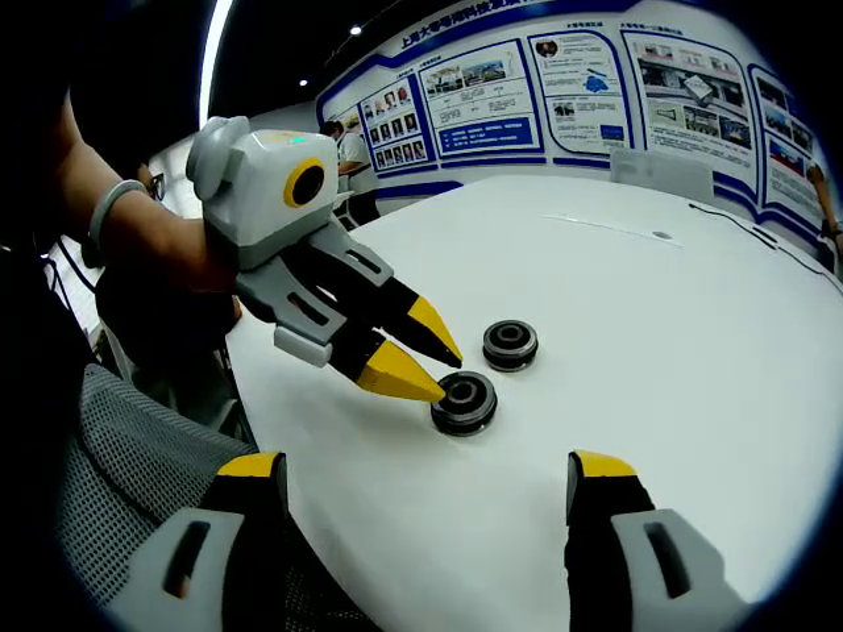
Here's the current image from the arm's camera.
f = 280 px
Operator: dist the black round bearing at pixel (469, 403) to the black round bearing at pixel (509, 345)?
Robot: Approximately 0.061 metres.
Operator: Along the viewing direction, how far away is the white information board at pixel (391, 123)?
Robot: Approximately 2.620 metres.
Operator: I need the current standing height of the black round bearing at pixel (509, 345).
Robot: Approximately 0.021 metres.
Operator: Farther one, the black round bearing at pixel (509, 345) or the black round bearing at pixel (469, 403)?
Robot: The black round bearing at pixel (509, 345).
